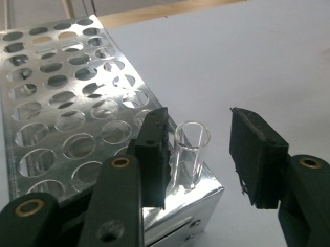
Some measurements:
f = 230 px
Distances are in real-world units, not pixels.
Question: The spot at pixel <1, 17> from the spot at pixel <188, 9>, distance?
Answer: In the real scene, the spot at pixel <1, 17> and the spot at pixel <188, 9> are separated by 214.5cm, point to point.

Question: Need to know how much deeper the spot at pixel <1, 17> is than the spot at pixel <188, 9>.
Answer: The camera's distance to the spot at pixel <1, 17> is greater than its distance to the spot at pixel <188, 9> by 147.2cm.

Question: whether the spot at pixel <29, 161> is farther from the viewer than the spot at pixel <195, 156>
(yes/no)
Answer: Yes.

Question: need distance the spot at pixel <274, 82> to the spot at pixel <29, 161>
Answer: The vector from the spot at pixel <274, 82> to the spot at pixel <29, 161> has a length of 29.0cm.

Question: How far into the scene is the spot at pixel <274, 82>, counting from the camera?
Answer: The scene depth at the spot at pixel <274, 82> is 29.9cm.

